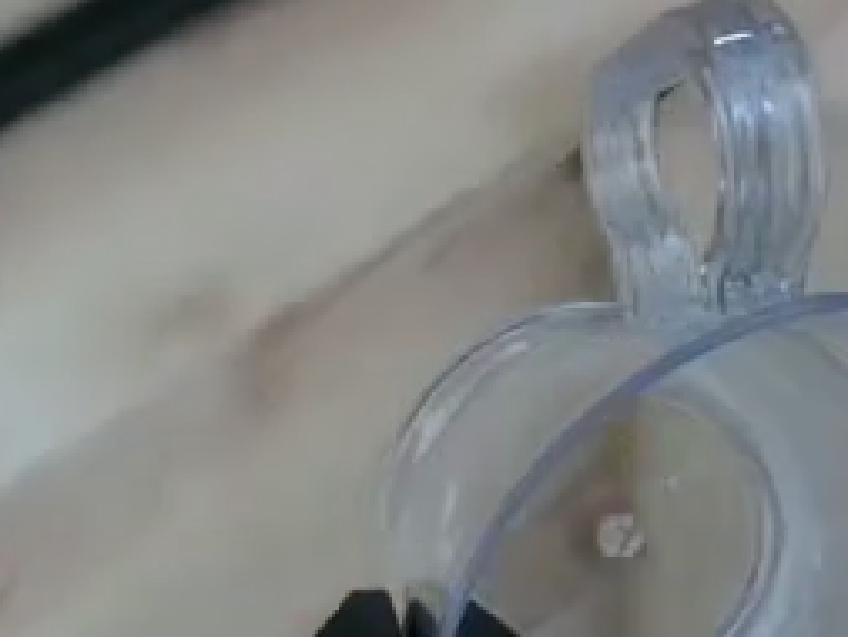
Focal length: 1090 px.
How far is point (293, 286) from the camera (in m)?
0.352
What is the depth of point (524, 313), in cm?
36.3
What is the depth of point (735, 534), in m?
0.162
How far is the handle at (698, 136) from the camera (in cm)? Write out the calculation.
True span ≈ 4.5 cm
Opposite edges: (681, 13), (724, 312)
Span in the image = √((724 - 681)² + (312 - 13)²) = 302 px
Distance = focal length × true span / span in the image = 1090 × 4.5 / 302 = 16.2 cm
